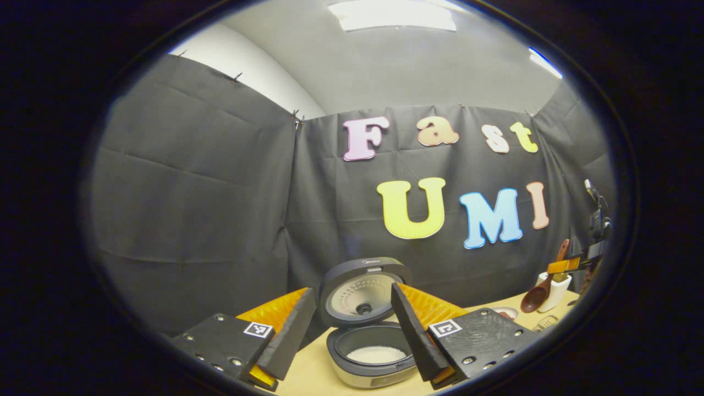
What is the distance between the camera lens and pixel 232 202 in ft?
2.24

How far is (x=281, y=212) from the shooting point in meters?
0.97

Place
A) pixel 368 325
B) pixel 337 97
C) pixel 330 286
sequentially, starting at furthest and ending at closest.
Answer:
1. pixel 337 97
2. pixel 368 325
3. pixel 330 286

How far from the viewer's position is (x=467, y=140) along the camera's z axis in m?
0.83

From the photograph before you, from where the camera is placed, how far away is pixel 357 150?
3.380 feet

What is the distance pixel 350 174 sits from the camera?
989 millimetres

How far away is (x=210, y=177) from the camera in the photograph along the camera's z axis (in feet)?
1.92

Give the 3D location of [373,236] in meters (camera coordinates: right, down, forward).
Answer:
(0.102, 0.211, 0.835)

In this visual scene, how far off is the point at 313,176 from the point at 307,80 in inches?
113.52

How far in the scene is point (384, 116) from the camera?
1067 mm

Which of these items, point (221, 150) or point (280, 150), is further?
point (280, 150)

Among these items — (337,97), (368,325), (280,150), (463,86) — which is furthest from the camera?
(337,97)

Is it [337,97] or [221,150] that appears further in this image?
[337,97]

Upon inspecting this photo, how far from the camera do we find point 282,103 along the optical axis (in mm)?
2228

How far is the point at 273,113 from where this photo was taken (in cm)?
102.1

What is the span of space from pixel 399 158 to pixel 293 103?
8.400ft

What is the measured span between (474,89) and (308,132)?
2551 millimetres

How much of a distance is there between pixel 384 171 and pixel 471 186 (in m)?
0.48

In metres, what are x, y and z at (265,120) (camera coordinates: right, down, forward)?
(-0.575, -0.585, 0.953)

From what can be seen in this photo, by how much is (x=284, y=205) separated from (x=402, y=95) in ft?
8.94

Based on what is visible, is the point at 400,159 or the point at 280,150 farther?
the point at 280,150

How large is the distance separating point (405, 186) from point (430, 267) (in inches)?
18.33

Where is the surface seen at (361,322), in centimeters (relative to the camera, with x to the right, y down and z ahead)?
(2.4, 38.6, 36.9)
